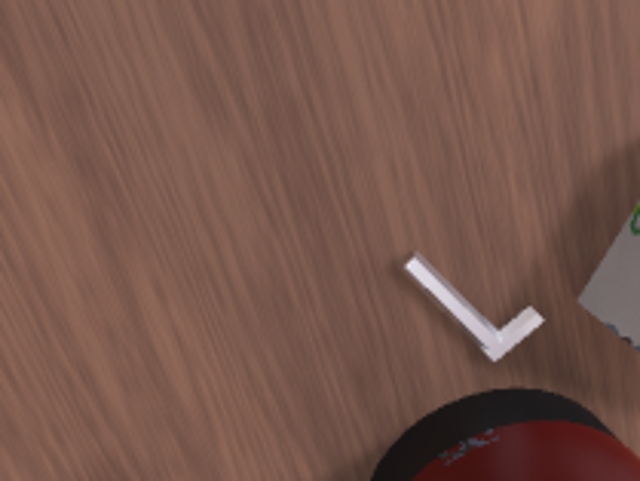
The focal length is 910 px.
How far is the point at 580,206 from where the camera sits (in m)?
0.209

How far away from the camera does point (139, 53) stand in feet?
0.578

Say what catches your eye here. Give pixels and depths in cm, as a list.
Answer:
- hex key (466, 310): 20.6 cm

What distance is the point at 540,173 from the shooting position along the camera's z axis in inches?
8.05

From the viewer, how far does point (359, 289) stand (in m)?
0.204

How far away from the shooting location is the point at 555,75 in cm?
19.8

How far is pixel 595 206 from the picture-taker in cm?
21.0

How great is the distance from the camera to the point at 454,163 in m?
0.199

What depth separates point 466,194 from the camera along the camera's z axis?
0.663 feet
